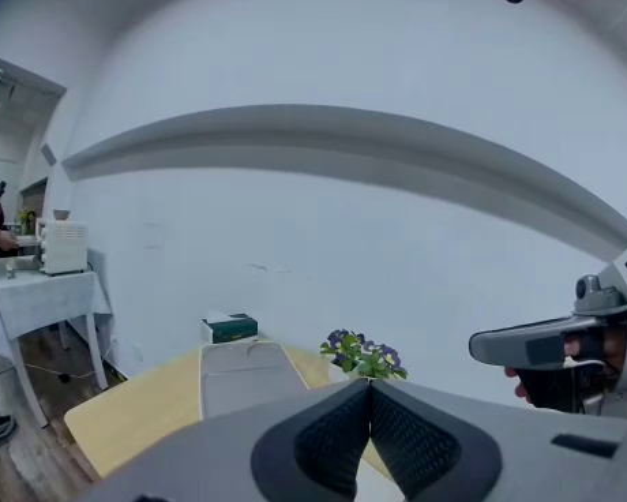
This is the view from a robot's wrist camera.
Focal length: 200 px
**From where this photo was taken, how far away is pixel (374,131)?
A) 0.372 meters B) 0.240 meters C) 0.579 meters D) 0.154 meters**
C

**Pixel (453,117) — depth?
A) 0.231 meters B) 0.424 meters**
B

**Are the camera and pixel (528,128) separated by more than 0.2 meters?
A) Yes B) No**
A

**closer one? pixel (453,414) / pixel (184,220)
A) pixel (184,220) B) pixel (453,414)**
B

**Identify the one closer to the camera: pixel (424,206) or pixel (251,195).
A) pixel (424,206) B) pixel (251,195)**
A

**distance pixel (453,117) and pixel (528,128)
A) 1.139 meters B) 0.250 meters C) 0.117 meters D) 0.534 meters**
B

